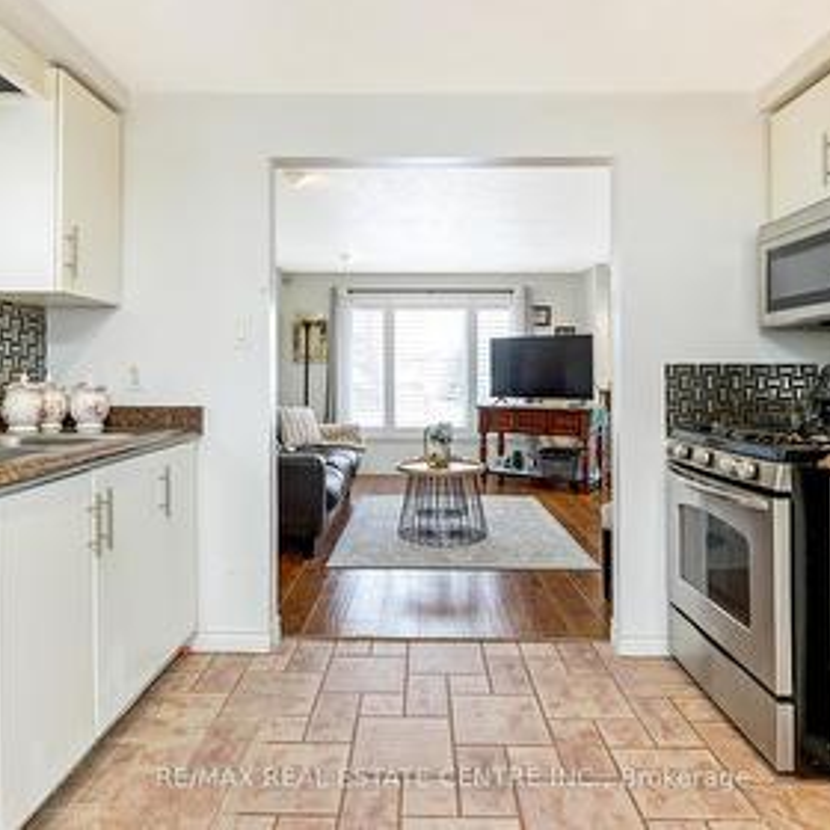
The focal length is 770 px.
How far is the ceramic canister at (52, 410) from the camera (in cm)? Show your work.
Edges: (55, 382), (52, 433)
Actual span ≈ 18.2 cm
Span in the image = √((55 − 52)² + (433 − 382)²) = 51 px
Distance from the camera = focal length × actual span / span in the image = 770 × 18.2 / 51 = 274.8 cm
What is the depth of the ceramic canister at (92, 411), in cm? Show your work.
Edges: (88, 383), (88, 433)
Actual span ≈ 18.2 cm
Span in the image = 433 − 383 = 50 px
Distance from the camera = focal length × actual span / span in the image = 770 × 18.2 / 50 = 280.3 cm
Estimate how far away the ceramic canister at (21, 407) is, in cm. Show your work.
Edges: (21, 374), (21, 433)
Actual span ≈ 20.2 cm
Span in the image = 433 − 374 = 59 px
Distance from the camera = focal length × actual span / span in the image = 770 × 20.2 / 59 = 263.6 cm
